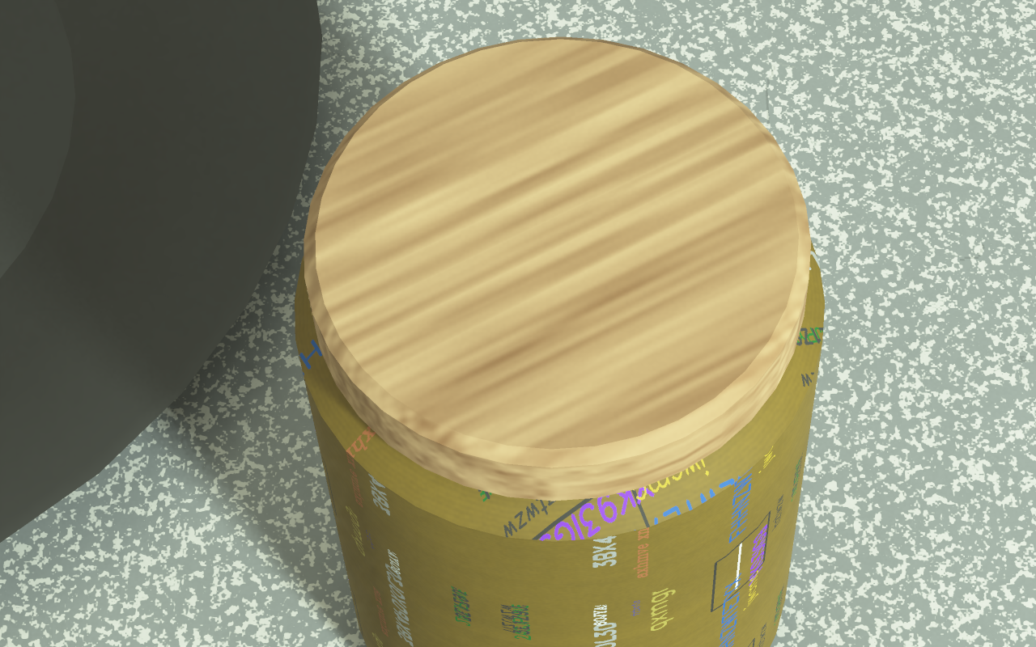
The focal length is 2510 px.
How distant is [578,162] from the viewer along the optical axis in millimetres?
391

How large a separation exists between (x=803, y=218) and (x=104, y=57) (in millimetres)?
219

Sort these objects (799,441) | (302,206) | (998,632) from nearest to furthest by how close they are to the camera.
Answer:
(799,441) → (998,632) → (302,206)

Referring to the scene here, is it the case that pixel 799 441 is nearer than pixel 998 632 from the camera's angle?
Yes

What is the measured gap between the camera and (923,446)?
19.88 inches

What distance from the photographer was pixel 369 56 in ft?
1.833

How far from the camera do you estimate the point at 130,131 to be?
1.773ft

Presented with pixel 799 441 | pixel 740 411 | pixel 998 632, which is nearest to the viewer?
pixel 740 411

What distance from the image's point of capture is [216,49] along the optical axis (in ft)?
1.785

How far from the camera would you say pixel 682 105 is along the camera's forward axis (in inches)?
15.58

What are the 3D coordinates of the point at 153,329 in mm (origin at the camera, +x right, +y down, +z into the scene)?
(-74, 1, 507)

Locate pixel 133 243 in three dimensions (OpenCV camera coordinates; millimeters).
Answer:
(-80, -17, 522)

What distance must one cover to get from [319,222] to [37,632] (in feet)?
0.471

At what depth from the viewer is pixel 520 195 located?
38.8cm

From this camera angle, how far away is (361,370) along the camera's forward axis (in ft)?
1.227

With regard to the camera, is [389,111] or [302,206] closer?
[389,111]

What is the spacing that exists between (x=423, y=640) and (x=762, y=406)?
84mm

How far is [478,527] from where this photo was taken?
15.03 inches

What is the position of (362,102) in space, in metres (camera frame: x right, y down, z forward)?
(-0.034, -0.049, 0.552)

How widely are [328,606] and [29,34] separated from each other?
15.6 centimetres

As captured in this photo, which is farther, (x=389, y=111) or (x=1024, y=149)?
(x=1024, y=149)

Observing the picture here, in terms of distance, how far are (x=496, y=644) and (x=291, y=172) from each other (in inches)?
5.49

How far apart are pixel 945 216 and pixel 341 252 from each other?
190 mm
